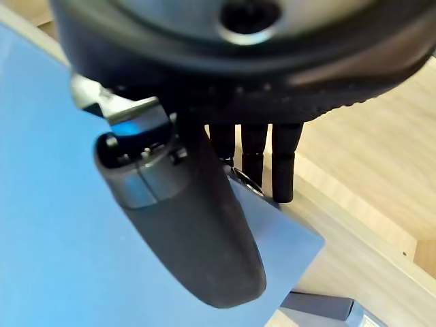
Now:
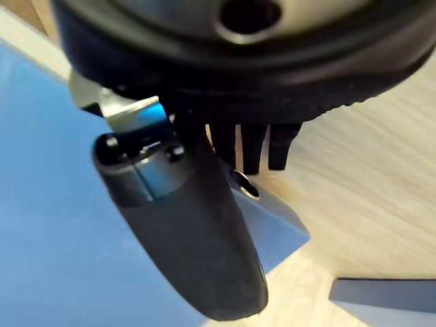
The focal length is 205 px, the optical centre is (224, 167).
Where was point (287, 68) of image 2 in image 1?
on the gripper
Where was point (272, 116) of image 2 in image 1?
on the gripper
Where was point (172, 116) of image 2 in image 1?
on the gripper
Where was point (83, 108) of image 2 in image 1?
on the gripper
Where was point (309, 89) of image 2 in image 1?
on the gripper
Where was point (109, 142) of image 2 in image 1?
on the gripper
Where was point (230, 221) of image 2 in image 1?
on the gripper
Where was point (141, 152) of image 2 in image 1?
on the gripper
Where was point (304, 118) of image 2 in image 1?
on the gripper
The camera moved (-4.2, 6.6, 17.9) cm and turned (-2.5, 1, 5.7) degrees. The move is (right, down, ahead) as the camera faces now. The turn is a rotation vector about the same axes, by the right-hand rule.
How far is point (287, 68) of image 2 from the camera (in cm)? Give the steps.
Same point in image 1: it moves with the camera, so can't triangulate
Depth ≈ 4.8 cm
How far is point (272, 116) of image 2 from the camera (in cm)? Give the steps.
Same point in image 1: it moves with the camera, so can't triangulate
Depth ≈ 6.5 cm
